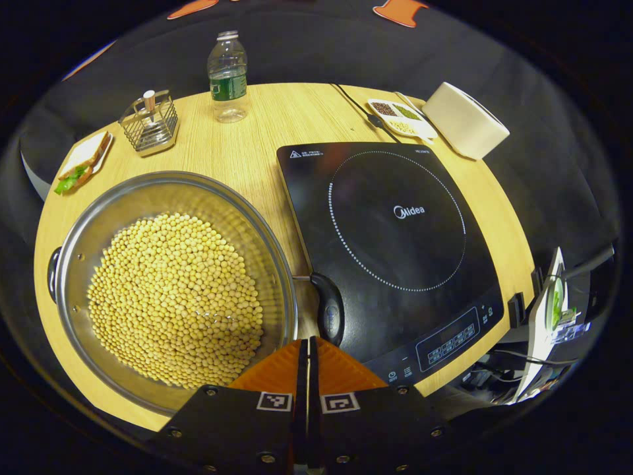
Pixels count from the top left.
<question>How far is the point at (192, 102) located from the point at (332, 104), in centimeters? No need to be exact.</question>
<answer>~29 cm</answer>
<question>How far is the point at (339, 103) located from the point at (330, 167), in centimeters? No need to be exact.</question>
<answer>~27 cm</answer>
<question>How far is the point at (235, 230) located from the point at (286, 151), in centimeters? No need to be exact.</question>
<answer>~11 cm</answer>
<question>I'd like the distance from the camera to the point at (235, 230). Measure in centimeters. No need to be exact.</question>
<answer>~18 cm</answer>
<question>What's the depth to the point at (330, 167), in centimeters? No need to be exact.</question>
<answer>~21 cm</answer>
